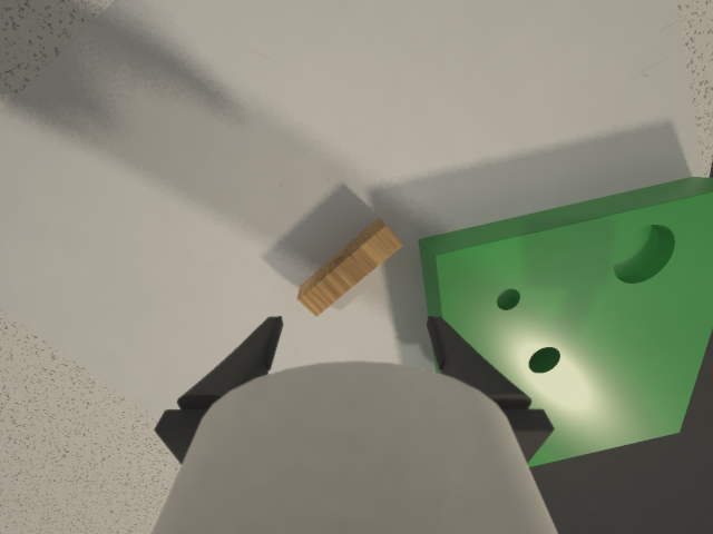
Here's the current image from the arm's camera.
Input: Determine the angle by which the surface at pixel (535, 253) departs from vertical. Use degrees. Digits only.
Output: 90
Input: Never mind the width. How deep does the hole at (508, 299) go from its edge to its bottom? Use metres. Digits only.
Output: 0.006
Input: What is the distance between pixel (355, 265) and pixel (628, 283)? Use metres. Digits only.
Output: 0.177
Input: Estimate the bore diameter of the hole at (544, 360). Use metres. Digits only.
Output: 0.023
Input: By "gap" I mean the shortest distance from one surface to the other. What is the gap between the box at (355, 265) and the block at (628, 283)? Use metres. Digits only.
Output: 0.016
